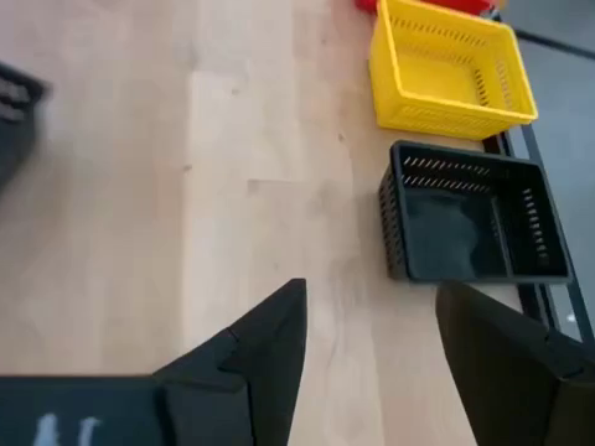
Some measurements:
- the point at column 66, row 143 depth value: 29.4 cm
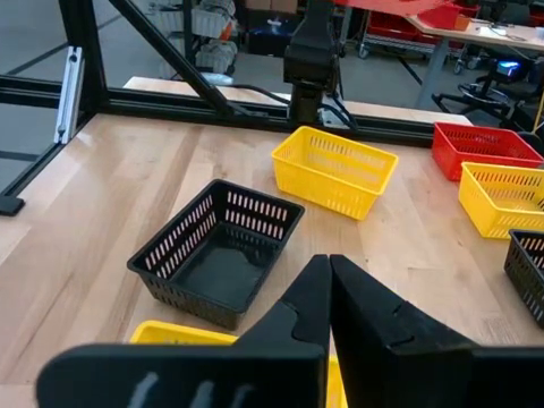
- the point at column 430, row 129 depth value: 67.3 cm
